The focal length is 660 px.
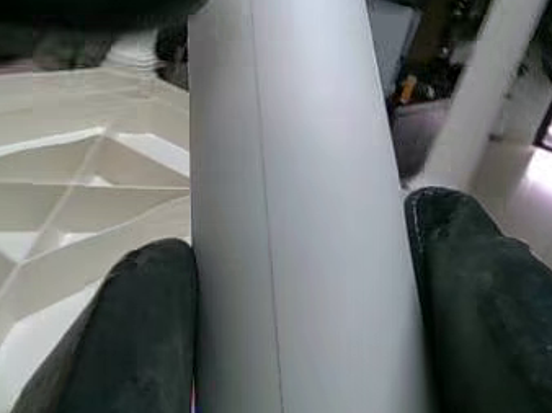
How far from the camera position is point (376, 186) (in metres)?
0.090

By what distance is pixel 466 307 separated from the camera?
74 millimetres

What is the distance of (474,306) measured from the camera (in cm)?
7.2

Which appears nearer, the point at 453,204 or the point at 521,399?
the point at 521,399

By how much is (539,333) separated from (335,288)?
25mm

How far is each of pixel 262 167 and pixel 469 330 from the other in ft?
0.111

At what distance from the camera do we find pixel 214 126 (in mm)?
96

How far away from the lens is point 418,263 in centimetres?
8.9

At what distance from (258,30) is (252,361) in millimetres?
47

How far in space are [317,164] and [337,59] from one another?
0.018 m

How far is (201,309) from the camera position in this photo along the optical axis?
0.292 feet

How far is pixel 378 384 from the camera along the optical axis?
0.077 m

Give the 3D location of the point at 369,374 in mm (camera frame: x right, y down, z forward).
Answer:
(11, 19, 77)

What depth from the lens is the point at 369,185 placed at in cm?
8.9

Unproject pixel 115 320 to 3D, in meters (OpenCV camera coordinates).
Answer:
(-0.018, 0.013, 0.072)

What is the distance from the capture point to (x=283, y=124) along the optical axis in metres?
0.091

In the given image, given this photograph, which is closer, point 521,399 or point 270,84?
point 521,399

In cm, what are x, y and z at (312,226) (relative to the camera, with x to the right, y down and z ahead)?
(0.5, 0.2, 8.4)
